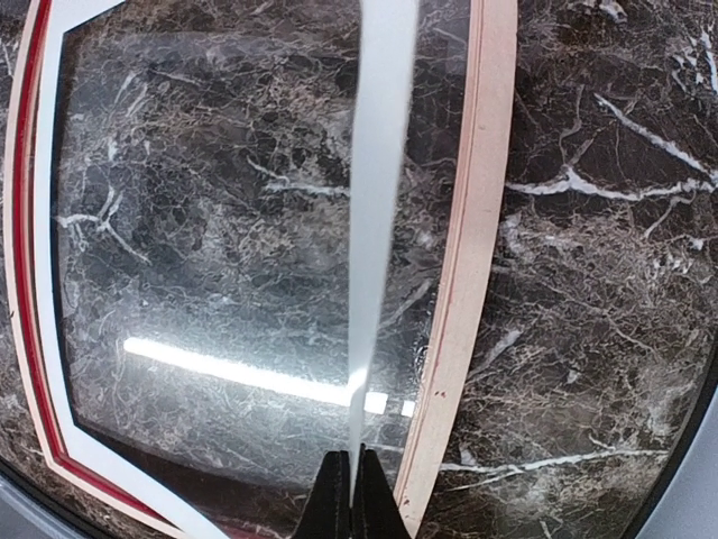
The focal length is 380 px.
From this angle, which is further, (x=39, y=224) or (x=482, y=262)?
(x=39, y=224)

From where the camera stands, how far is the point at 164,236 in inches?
8.16

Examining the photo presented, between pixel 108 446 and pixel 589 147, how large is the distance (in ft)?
1.30

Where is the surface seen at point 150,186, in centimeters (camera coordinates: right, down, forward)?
(-11.7, -4.9, 20.3)

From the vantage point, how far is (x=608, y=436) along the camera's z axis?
182 mm

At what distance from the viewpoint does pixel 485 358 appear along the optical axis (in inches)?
7.38

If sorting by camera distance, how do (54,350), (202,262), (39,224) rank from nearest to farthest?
(202,262), (39,224), (54,350)

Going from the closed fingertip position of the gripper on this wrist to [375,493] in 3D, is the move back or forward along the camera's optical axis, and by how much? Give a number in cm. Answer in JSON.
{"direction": "back", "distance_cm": 2.3}

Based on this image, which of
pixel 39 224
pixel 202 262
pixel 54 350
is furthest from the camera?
pixel 54 350

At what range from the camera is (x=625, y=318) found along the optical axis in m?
0.17

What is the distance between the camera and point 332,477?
0.08m

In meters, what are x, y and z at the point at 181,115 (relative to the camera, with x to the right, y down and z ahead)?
(-0.095, -0.088, 0.191)

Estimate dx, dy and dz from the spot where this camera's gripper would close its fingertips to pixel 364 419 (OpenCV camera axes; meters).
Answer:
(0.008, 0.032, 0.112)

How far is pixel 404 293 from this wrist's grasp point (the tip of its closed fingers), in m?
0.11

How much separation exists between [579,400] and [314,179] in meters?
0.19

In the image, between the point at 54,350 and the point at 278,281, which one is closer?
the point at 278,281

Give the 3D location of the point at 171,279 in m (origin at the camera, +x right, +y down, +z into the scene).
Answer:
(-0.105, 0.005, 0.211)

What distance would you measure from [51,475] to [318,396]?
0.36 metres

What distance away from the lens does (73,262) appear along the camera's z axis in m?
0.23

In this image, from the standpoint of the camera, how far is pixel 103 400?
24.6cm

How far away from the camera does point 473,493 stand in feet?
0.67

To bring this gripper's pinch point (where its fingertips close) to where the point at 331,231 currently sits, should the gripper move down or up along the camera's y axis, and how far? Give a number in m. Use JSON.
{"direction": "up", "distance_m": 0.071}

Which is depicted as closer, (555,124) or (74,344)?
(555,124)

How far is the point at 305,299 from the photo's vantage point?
19.8 cm

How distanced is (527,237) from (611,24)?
0.13 metres

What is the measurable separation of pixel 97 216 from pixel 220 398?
0.471ft

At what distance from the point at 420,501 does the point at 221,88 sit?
25.4 centimetres
